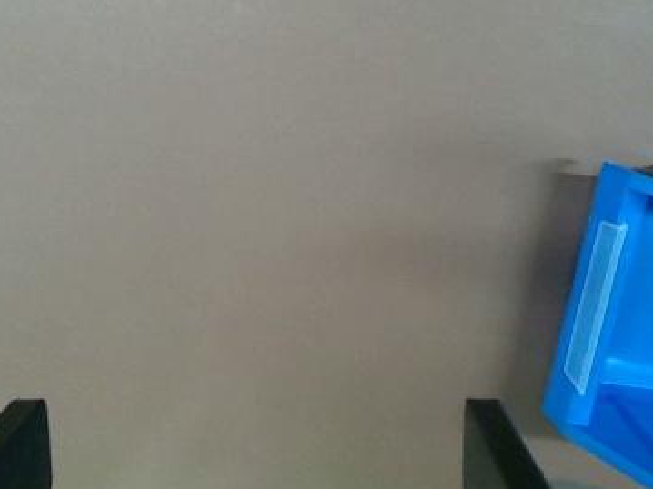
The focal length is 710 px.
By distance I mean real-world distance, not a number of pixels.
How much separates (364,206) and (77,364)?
0.33 metres

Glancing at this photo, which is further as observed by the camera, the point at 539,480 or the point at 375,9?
the point at 375,9

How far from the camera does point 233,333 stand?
27.63 inches

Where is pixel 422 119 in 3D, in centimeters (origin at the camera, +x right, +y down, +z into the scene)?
(8.7, -11.5, 63.7)

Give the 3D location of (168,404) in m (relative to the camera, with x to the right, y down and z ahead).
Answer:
(-0.161, 0.161, 0.726)

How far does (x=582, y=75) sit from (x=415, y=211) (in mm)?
193

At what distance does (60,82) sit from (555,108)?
0.45 m

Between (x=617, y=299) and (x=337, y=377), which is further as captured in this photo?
(x=337, y=377)

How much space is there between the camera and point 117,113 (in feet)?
2.08

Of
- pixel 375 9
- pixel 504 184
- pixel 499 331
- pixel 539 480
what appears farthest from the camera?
pixel 499 331

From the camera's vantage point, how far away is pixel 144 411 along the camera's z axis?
72.8 centimetres

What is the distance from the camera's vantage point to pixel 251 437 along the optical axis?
738mm

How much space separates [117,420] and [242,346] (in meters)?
0.16

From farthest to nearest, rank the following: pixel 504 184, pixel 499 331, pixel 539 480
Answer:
pixel 499 331
pixel 504 184
pixel 539 480

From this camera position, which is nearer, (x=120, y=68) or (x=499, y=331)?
(x=120, y=68)

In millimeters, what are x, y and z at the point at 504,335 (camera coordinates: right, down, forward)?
(173, 87, 704)

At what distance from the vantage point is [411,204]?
66.2 cm

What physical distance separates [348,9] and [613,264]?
0.32 m

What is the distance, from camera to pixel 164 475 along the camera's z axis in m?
0.75

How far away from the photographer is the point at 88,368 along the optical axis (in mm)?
713

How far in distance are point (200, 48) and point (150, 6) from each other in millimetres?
58

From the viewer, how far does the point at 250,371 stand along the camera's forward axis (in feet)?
2.35

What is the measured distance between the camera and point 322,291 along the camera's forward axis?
0.69 meters
